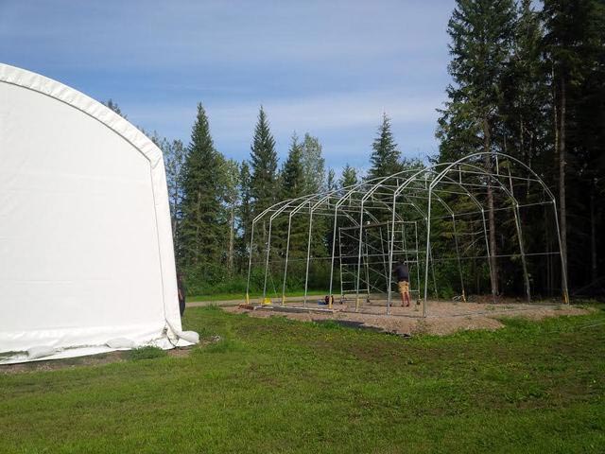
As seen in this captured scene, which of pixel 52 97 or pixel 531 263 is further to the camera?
pixel 531 263

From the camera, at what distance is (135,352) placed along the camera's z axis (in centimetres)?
995

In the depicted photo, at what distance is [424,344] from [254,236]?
34871mm

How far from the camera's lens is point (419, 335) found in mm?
11633

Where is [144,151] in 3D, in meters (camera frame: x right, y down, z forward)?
(-3.29, -1.56, 11.26)

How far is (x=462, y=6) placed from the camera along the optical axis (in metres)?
24.4

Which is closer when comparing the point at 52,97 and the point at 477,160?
the point at 52,97

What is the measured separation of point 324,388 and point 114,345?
16.6 ft

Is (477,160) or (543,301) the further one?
(477,160)

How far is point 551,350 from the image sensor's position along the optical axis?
362 inches

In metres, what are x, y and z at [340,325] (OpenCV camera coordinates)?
(0.98, 2.54, 13.91)

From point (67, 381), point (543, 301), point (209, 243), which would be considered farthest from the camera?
point (209, 243)

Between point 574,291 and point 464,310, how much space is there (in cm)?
750

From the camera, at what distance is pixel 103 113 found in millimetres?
10852

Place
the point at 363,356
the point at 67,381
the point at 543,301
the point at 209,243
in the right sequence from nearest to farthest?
the point at 67,381
the point at 363,356
the point at 543,301
the point at 209,243

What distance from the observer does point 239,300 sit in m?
28.0

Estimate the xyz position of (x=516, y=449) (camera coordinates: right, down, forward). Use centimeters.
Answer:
(175, 182, 441)

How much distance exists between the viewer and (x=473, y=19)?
79.0ft

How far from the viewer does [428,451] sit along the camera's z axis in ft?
14.7

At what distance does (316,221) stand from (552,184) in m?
25.8

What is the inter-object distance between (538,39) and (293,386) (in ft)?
61.3

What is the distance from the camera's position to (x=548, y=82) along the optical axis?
23391mm

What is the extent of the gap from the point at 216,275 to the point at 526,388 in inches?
1394
